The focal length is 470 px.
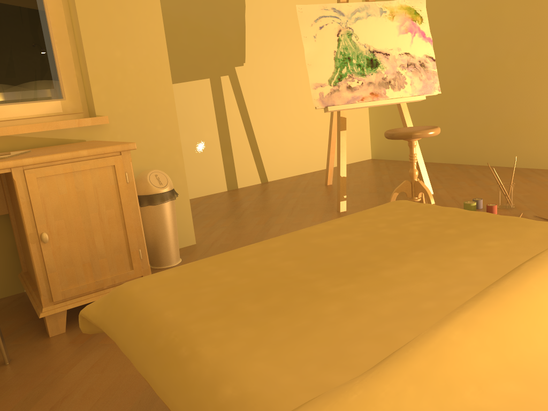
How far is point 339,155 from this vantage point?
339 cm

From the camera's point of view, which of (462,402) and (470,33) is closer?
(462,402)

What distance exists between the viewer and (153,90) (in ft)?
8.89

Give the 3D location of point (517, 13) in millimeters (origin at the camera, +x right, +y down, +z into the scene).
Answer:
(2046, -1610, 3983)

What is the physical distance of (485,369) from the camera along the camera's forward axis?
0.65 meters

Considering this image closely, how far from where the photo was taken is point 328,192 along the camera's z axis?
4.08 m

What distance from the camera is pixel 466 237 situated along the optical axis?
1.26 metres

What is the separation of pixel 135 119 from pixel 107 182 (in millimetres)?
819

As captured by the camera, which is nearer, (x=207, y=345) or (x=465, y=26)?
(x=207, y=345)

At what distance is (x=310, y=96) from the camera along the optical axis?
5087mm

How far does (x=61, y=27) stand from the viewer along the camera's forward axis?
252cm

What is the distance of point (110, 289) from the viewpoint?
2.02 m

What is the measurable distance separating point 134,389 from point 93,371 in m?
0.23

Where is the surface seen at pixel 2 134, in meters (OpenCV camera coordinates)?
(-1.30, -0.34, 2.27)

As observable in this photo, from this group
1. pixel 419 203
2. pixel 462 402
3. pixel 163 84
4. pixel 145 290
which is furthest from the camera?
pixel 163 84

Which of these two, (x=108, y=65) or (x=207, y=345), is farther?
(x=108, y=65)

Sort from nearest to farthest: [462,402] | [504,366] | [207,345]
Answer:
[462,402] < [504,366] < [207,345]

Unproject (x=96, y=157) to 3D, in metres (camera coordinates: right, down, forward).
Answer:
(-0.72, -0.20, 1.92)

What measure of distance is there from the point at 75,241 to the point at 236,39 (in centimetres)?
315

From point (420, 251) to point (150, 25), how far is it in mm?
2122

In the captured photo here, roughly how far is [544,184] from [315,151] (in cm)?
234

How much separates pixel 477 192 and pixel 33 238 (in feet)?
9.76

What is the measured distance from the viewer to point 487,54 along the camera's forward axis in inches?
168
